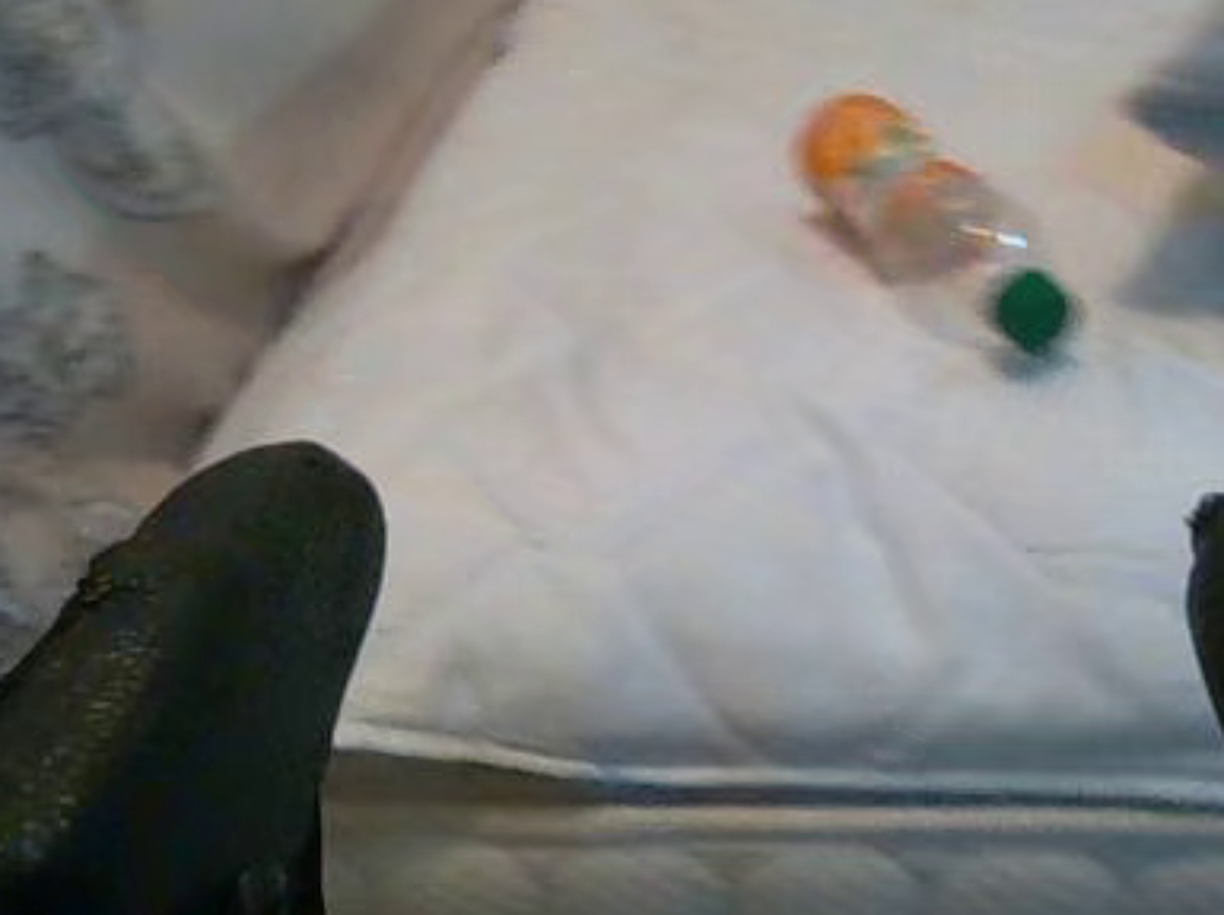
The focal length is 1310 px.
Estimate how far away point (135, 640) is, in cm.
7.1
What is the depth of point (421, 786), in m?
0.483
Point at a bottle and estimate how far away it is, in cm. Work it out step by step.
Location: (948, 236)
Edges: (885, 277), (982, 181)
Size in pixels = sqrt((982 - 885)**2 + (277 - 181)**2) = 136 px
Real size ~ 5.7 cm
Distance = focal length * real size / size in pixels = 1310 * 5.7 / 136 = 54.9 cm
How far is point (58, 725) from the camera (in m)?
0.064
